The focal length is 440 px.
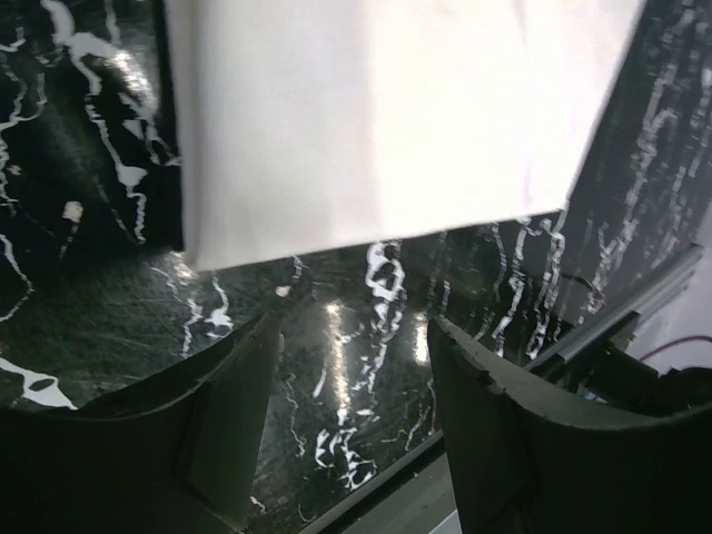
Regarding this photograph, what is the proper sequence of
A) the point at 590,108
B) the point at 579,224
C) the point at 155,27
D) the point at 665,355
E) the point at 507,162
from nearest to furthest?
1. the point at 155,27
2. the point at 507,162
3. the point at 590,108
4. the point at 579,224
5. the point at 665,355

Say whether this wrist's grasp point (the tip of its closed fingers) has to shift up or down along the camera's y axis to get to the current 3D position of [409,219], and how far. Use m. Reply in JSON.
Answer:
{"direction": "up", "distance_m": 0.042}

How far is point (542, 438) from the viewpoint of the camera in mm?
60

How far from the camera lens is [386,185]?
0.176 meters

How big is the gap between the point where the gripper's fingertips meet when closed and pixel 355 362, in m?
0.115

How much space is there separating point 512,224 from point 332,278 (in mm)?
149

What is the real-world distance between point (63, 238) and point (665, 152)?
490 millimetres

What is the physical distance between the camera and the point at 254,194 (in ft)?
0.482

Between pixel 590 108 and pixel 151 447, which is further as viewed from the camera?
pixel 590 108

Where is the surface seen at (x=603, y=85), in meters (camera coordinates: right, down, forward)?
(0.136, -0.103, 0.238)

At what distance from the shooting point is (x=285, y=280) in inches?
7.92

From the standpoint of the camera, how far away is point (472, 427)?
0.320ft

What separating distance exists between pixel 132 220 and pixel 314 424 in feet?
0.539

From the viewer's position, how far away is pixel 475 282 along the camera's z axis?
302 mm

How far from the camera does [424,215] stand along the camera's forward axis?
19.6cm

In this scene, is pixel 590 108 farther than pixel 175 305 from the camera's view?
Yes

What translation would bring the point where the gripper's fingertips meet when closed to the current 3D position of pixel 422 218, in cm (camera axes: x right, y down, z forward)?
(3.1, -4.3, 4.7)

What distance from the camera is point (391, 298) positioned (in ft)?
0.830

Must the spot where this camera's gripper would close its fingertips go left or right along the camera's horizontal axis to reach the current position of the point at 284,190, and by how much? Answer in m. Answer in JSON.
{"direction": "left", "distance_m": 0.024}

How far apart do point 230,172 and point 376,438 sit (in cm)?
23.5

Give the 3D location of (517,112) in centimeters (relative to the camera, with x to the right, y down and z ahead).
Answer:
(7.6, -7.5, 20.4)

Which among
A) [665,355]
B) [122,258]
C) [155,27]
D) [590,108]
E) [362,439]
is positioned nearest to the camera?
[155,27]

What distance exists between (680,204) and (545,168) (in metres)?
0.381

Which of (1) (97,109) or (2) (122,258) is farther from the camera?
(2) (122,258)

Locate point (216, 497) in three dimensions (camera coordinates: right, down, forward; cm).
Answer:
(-3.0, 4.8, 9.0)

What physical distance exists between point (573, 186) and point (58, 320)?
33.4 cm

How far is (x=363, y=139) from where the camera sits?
15.9 centimetres
